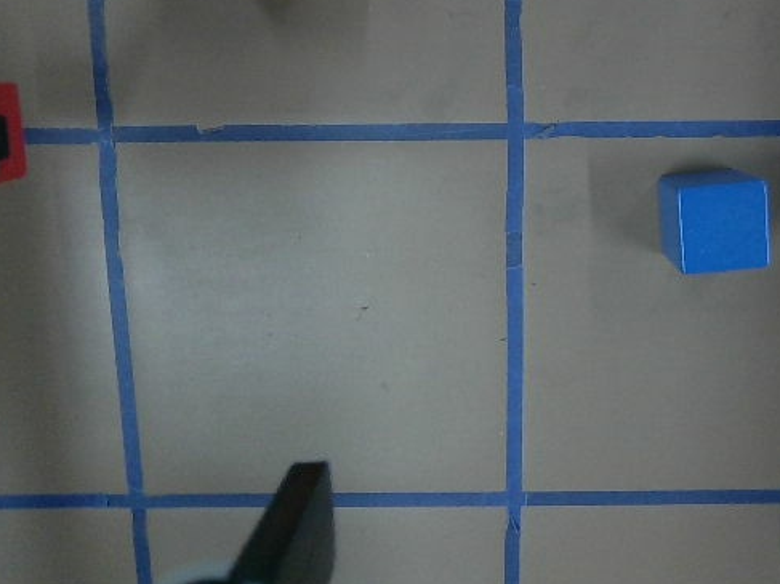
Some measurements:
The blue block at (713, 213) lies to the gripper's right.
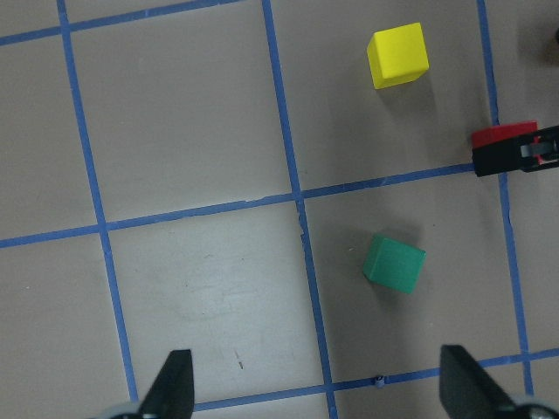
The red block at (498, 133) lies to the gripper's right.
